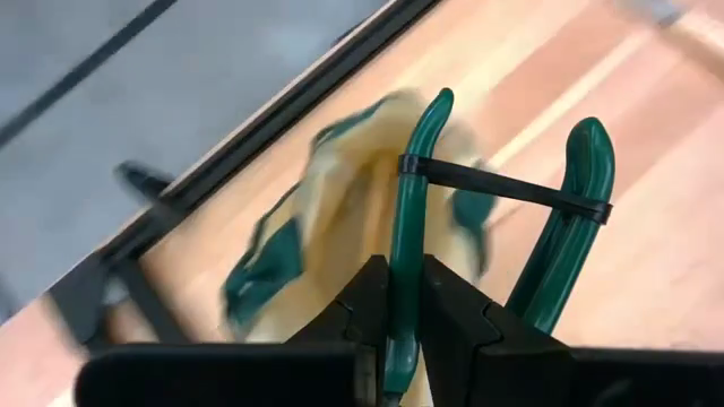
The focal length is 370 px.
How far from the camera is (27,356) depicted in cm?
32.9

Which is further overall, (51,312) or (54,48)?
(54,48)

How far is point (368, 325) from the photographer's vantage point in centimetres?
6.4

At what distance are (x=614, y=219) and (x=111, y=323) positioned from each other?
1.454ft

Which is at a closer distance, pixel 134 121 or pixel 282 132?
pixel 282 132

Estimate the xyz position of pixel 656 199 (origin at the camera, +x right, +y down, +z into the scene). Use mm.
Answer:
(240, -6, 298)

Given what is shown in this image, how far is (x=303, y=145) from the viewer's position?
1.122ft

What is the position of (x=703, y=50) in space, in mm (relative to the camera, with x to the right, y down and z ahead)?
(295, -137, 318)

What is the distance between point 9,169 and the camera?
1.434 m

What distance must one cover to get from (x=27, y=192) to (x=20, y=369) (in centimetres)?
148.1

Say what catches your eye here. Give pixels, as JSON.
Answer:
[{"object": "pruning shears", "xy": [410, 226]}]

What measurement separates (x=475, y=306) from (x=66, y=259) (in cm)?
168.9

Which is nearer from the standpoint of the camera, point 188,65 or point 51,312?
point 51,312

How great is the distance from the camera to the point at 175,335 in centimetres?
30.1

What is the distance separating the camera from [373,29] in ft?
1.137

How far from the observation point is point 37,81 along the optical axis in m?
1.499

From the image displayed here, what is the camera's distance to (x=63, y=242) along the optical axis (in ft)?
4.400

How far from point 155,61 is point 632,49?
161.9cm
